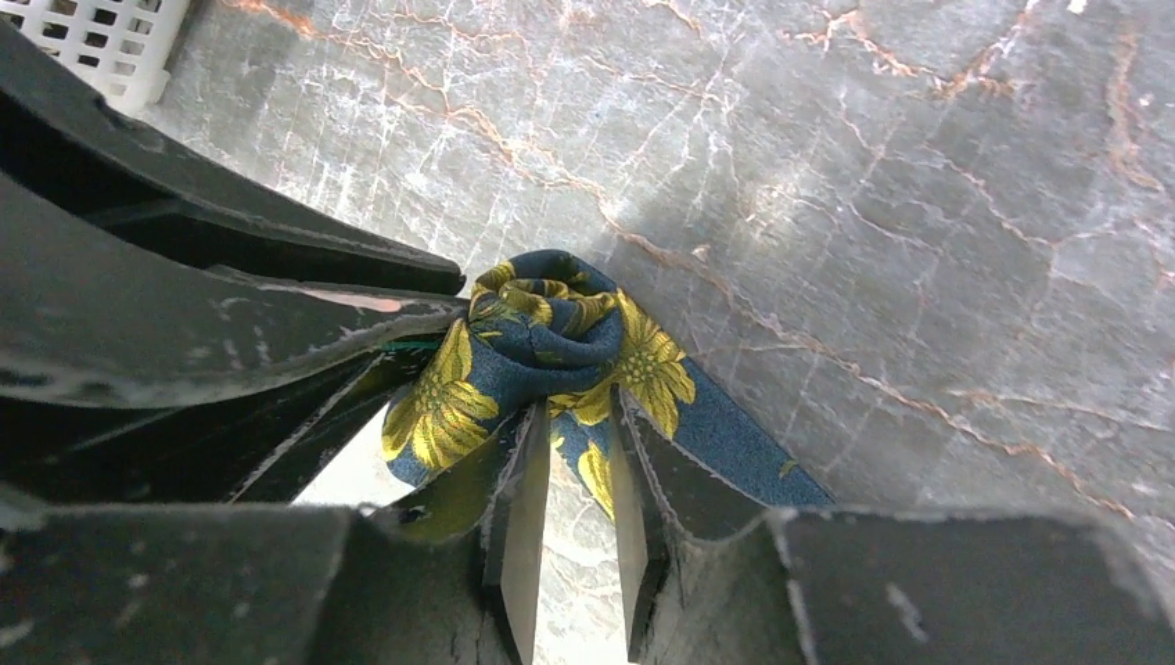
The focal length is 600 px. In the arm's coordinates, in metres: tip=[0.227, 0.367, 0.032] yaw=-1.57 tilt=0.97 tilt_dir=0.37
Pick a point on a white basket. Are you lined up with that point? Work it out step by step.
White basket: pixel (108, 38)
Going straight down, the gripper lands at: (578, 401)
Offset right in the image: about -0.208 m
Offset up in the image: about 0.134 m
Image right, in the arm's axes = (cos(yaw), sin(yaw)) = (cos(-1.57), sin(-1.57)) = (0.001, -1.000)
Image up, in the arm's axes = (-sin(yaw), cos(yaw)) = (1.000, 0.001)
Move = offset right * image right + offset up * image up = -0.208 * (0.001, -1.000) + 0.134 * (1.000, 0.001) = (0.134, 0.208) m
Target = tip + move = (0.227, 0.367) + (0.134, 0.208) = (0.361, 0.575) m
Distance to move = sqrt(0.134^2 + 0.208^2) = 0.247 m
Lined up (within 0.02 m)? 0.247 >= 0.02, so no
